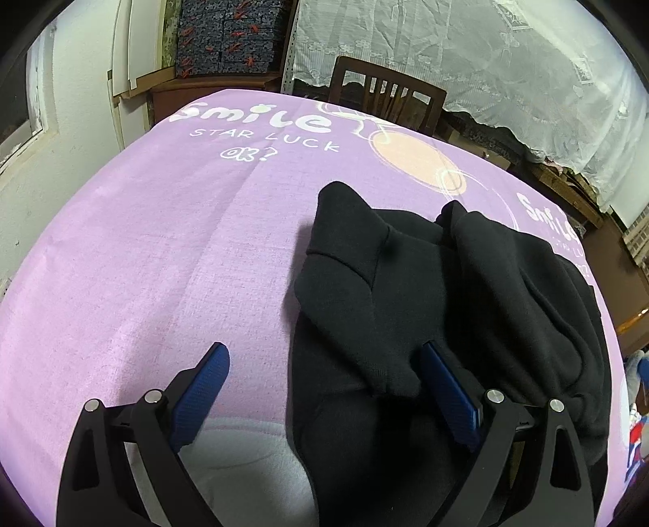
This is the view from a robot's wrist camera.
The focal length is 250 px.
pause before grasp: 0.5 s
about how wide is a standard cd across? about 12 cm
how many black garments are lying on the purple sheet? there is one black garment on the sheet.
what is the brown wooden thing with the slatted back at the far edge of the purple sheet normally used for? sitting on
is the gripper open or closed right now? the gripper is open.
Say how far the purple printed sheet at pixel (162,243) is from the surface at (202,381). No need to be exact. About 10 centimeters.
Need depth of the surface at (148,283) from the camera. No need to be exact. About 12 centimeters.
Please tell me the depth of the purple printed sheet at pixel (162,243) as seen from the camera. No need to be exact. About 14 centimeters.
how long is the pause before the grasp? the pause before the grasp is 0.5 s.
